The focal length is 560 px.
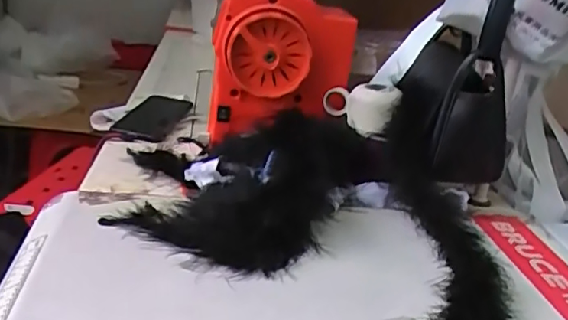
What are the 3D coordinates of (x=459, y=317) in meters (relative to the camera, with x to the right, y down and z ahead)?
(0.135, 0.121, 0.430)

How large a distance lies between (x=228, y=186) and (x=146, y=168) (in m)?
0.145

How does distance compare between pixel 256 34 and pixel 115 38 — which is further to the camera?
pixel 115 38

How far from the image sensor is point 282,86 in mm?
680

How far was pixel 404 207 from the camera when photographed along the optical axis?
0.622m

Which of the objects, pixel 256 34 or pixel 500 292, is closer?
pixel 500 292

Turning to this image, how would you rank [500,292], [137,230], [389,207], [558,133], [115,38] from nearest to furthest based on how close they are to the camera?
[500,292] < [137,230] < [389,207] < [558,133] < [115,38]

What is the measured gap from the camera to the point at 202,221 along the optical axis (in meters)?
0.522

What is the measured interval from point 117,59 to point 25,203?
1.138 meters

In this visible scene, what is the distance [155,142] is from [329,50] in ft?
0.906

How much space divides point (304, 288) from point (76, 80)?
1.610m

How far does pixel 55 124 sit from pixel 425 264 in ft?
4.184

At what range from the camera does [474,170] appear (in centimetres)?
60.9

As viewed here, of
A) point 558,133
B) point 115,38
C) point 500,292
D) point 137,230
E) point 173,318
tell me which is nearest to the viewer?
point 173,318

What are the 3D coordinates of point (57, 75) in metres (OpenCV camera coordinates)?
(-0.775, -0.289, 1.915)

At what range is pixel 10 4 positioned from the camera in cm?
212.3

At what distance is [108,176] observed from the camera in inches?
25.48

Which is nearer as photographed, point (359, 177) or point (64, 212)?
point (64, 212)

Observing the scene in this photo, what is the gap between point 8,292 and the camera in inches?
16.45

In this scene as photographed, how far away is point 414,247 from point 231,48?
1.061 ft

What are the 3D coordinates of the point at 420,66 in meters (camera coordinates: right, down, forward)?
(0.175, -0.120, 0.723)

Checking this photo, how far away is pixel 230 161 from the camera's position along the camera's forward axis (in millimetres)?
683

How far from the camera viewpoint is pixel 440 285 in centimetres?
49.1
